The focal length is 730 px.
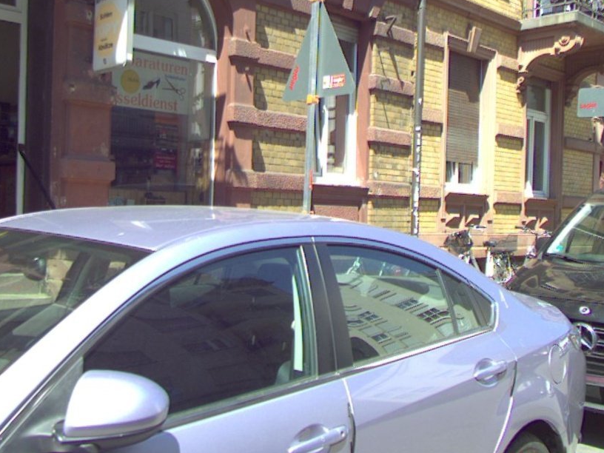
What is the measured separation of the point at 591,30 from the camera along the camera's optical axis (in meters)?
13.0

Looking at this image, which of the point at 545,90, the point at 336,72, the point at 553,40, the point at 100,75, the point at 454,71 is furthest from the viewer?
the point at 545,90

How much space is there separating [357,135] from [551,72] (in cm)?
560

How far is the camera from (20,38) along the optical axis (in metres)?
6.25

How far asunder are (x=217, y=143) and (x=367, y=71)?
2.88m

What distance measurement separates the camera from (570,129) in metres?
14.4

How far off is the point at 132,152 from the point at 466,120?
5916mm

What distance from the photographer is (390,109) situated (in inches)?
406

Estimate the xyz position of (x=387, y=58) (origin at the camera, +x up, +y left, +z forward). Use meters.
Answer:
(2.22, -1.12, 10.25)

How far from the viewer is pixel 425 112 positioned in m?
10.8

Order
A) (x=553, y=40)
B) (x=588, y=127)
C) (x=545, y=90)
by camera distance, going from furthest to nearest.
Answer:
(x=588, y=127) > (x=545, y=90) > (x=553, y=40)

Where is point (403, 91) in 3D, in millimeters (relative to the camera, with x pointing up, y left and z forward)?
(1788, -1359, 10367)

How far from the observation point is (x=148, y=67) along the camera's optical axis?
26.6ft

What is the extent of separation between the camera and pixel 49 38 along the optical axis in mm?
6275

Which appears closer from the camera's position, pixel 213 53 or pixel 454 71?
pixel 213 53

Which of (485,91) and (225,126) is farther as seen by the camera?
(485,91)

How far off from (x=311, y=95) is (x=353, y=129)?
1.70 m

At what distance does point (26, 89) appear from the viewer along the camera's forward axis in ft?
20.3

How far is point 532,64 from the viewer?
13.3m

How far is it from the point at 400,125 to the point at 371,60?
3.30 feet

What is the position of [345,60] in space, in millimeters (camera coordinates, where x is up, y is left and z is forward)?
(2120, -539, 9868)

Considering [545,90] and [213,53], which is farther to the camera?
[545,90]

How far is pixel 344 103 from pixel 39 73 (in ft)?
15.3
